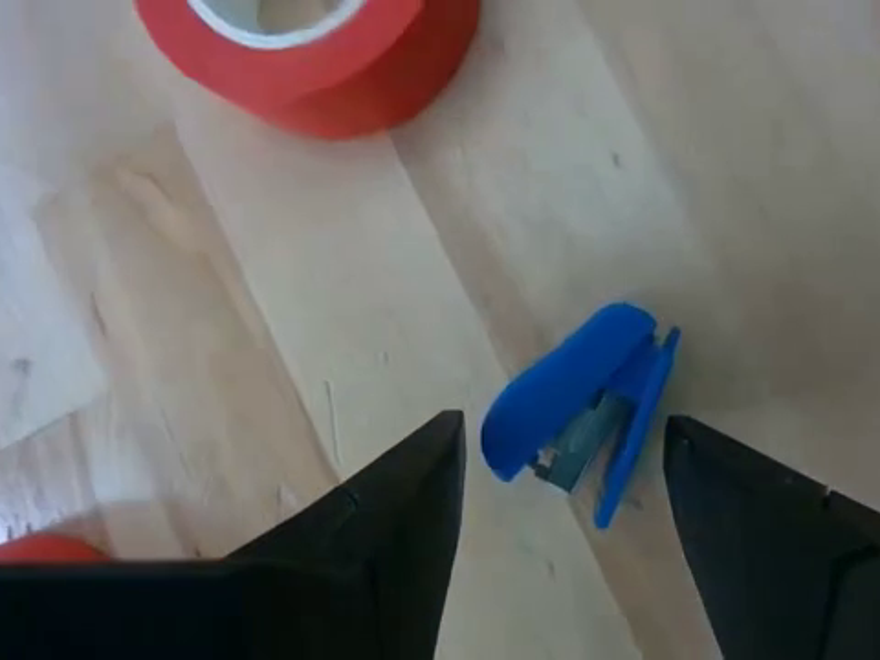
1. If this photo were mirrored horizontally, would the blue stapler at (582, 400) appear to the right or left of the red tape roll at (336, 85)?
left
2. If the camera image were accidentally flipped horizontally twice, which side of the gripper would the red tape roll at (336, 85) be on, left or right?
left
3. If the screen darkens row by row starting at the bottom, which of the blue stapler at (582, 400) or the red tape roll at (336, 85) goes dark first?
the blue stapler
